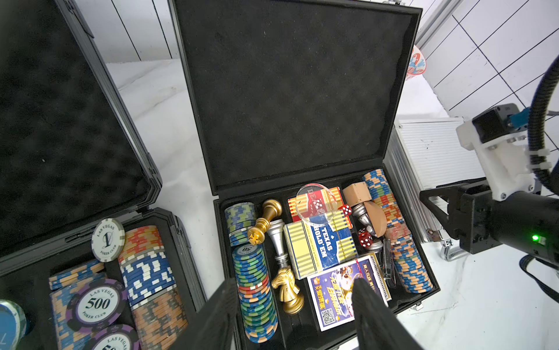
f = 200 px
**From where the camera sits, does point [406, 68] lie nearer than point [495, 174]?**
No

**From where the camera sits, does point [368, 47] lie nearer than point [435, 302]?**
Yes

**From where the camera sits, does point [347, 318] lie nearer than point [104, 21]?**
Yes

